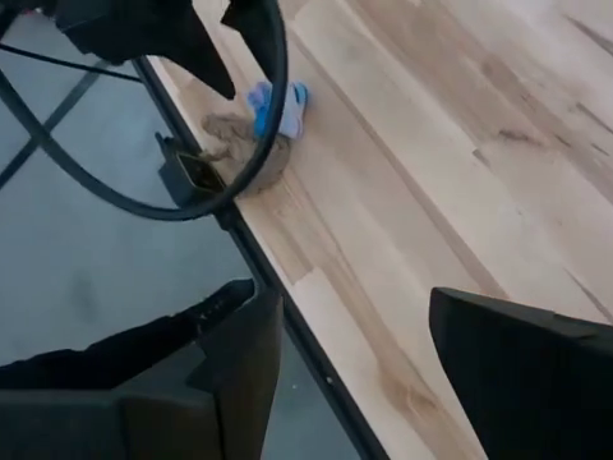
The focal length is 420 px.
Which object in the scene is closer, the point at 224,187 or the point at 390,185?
the point at 390,185

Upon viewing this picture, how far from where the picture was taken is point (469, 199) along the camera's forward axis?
301mm

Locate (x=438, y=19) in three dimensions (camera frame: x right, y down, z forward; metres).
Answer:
(0.105, -0.167, 0.325)

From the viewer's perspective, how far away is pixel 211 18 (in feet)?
1.408

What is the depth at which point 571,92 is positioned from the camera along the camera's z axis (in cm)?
27.9

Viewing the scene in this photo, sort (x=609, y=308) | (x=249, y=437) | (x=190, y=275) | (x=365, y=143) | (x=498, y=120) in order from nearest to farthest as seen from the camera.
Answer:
(x=249, y=437) → (x=609, y=308) → (x=498, y=120) → (x=365, y=143) → (x=190, y=275)

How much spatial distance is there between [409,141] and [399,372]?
17.8 cm

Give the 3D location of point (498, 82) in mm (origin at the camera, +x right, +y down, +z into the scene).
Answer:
(142, -109, 300)

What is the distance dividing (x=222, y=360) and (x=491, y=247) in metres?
0.269

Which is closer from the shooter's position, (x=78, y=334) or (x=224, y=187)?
(x=224, y=187)

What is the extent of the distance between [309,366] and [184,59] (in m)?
0.252

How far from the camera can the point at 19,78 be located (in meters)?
1.958

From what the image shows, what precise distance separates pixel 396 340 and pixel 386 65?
22.1cm

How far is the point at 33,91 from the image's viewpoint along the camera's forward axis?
1898 millimetres

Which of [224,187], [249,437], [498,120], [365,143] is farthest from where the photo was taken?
[224,187]

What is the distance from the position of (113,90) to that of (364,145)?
5.349 feet

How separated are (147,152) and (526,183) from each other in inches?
58.27

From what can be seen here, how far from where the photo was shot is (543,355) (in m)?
0.067

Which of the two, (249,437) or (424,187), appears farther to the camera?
(424,187)

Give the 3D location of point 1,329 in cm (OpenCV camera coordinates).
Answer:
(-131.8, 42.9, 180.6)

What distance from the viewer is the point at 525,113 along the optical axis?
11.43 inches

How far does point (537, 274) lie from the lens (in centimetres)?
27.6

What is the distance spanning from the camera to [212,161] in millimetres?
390
